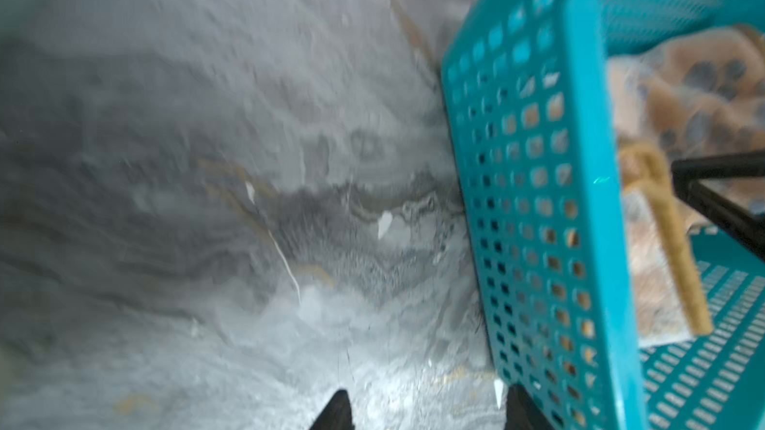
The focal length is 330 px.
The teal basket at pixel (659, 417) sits 7 in from the gripper's fingertips.
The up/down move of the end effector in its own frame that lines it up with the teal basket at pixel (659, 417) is 4 in down.
